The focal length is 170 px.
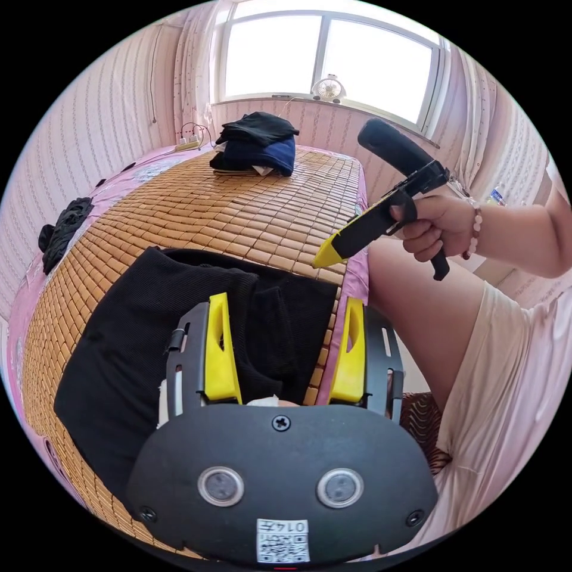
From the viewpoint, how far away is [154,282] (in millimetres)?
215

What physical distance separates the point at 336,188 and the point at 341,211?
0.169m

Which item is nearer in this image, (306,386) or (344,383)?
(344,383)

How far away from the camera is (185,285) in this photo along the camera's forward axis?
0.212 metres

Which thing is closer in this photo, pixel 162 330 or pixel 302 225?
pixel 162 330

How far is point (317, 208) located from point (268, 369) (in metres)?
0.392

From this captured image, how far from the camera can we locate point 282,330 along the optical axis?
0.205m

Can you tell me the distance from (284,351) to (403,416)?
334 millimetres

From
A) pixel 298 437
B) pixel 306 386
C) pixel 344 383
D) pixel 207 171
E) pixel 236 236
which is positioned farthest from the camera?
pixel 207 171

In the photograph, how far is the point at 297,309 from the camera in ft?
0.751

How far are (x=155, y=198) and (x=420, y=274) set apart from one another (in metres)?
0.766

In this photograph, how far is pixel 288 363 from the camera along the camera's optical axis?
0.177 m

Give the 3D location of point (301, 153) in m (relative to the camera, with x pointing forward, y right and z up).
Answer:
(0.748, 0.074, 0.773)

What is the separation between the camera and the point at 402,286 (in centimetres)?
27.0

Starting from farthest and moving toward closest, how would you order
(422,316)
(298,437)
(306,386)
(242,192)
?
(242,192) → (422,316) → (306,386) → (298,437)

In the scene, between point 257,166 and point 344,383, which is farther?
point 257,166

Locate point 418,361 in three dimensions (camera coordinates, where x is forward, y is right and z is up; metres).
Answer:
(0.253, 0.255, -0.137)

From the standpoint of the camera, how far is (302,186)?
0.476 metres

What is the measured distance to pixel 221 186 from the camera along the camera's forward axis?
1.493ft

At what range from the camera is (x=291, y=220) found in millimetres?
358

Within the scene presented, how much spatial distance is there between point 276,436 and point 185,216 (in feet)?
1.554

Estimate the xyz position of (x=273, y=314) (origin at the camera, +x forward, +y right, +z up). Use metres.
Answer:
(0.216, -0.020, -0.030)

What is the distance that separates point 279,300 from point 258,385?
11.2 centimetres
